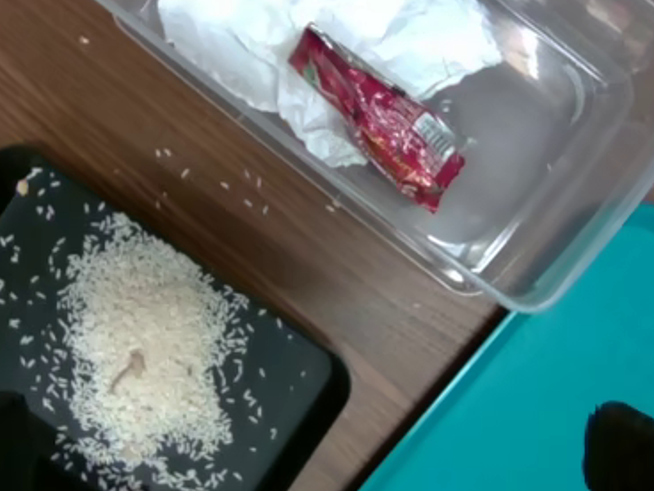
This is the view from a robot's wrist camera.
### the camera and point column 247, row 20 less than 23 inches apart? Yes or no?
Yes.

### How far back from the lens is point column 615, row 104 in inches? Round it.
I'd estimate 15 inches.

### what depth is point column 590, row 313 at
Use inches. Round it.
Estimated at 16 inches.

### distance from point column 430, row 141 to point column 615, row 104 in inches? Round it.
5 inches or so.

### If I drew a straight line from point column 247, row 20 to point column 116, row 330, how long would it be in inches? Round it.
Approximately 9 inches.

